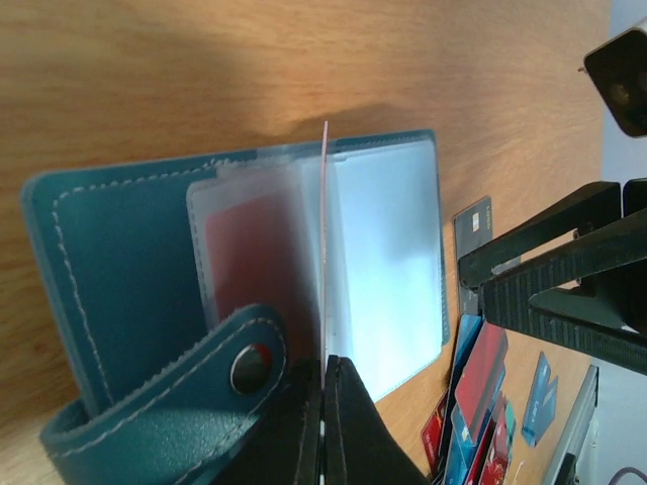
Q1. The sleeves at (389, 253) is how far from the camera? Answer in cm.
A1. around 14.9cm

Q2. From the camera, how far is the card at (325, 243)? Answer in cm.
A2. around 12.0cm

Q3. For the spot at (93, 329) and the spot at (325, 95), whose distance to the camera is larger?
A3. the spot at (325, 95)

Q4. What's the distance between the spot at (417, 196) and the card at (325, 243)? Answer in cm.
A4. around 5.4cm

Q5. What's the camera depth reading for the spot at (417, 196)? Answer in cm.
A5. around 15.5cm

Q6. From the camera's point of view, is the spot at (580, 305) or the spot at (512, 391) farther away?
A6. the spot at (512, 391)

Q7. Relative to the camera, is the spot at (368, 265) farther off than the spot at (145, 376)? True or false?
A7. true

